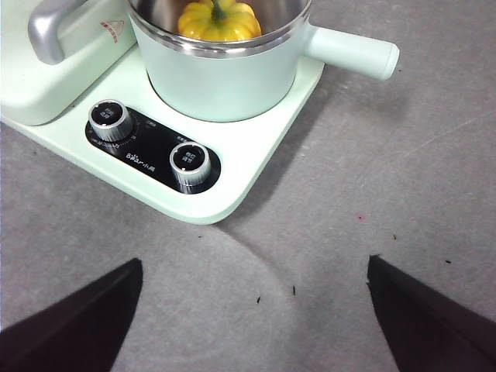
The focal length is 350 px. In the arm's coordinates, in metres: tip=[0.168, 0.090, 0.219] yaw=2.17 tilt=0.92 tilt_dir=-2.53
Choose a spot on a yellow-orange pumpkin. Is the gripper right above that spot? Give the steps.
Yellow-orange pumpkin: at (219, 19)
Going straight down, the gripper lands at: (255, 344)
Offset right in the picture ≈ -0.036 m
Offset up in the picture ≈ 0.257 m
Picture right, in the arm's axes = (cos(yaw), sin(yaw)) = (cos(2.17), sin(2.17)) = (-0.564, 0.826)
Picture up, in the arm's axes = (-sin(yaw), cos(yaw)) = (-0.826, -0.564)
Move = offset right × picture right + offset up × picture up = -0.036 × (-0.564, 0.826) + 0.257 × (-0.826, -0.564) = (-0.192, -0.175) m
Goal = tip + move = (0.168, 0.090) + (-0.192, -0.175) = (-0.024, -0.085) m
Distance to move = √((-0.192)² + (-0.175)²) = 0.260 m
Lined up (within 0.02 m)? 0.260 ≥ 0.02, so no
